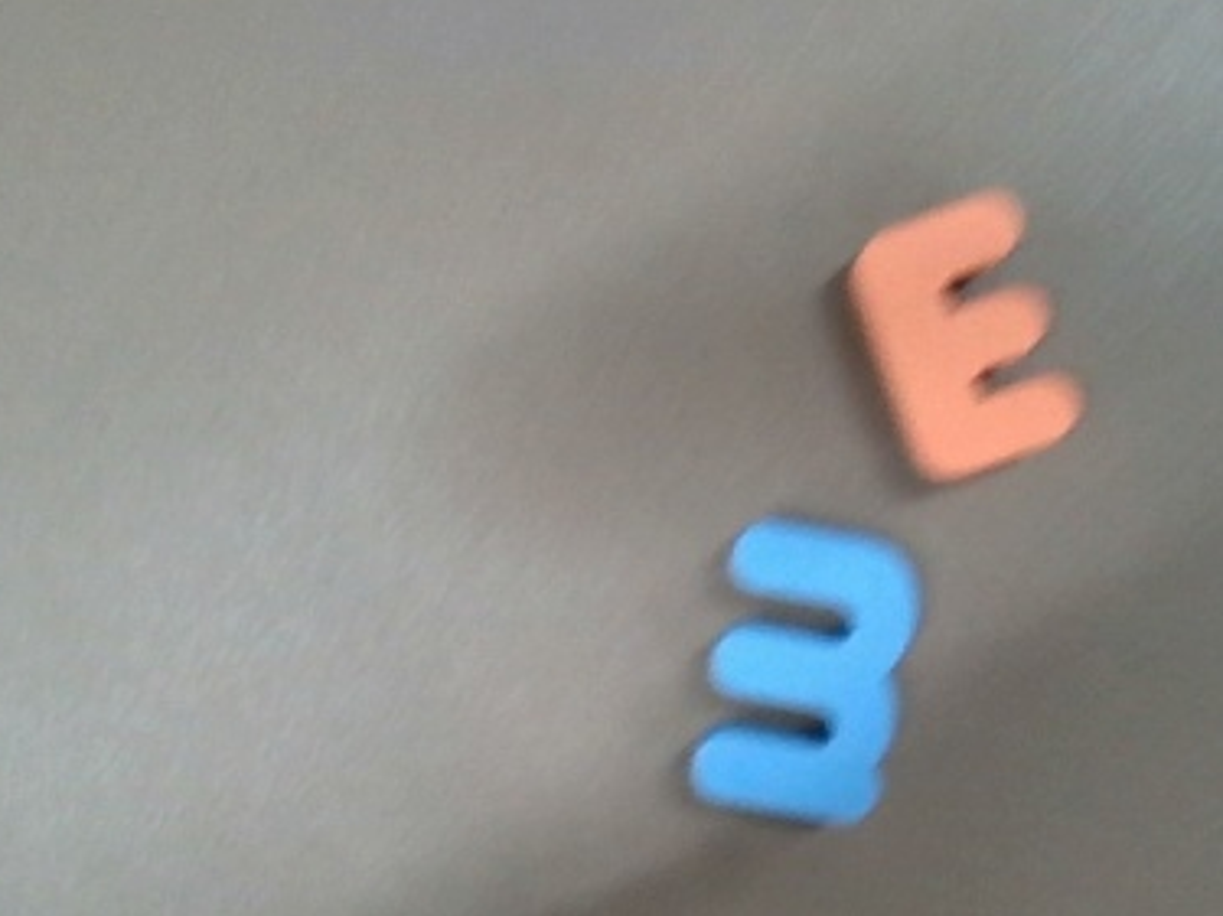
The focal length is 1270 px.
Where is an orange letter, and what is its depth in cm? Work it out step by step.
Location: (937, 347)
Opposite edges: (924, 215), (1003, 460)
Apparent size = sqrt((1003 - 924)^2 + (460 - 215)^2) = 257 px
Physical size: about 3.2 cm
Depth = focal length * physical size / apparent size = 1270 * 3.2 / 257 = 15.8 cm
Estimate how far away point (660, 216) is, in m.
0.163
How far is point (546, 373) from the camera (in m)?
0.166
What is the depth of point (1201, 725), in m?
0.171
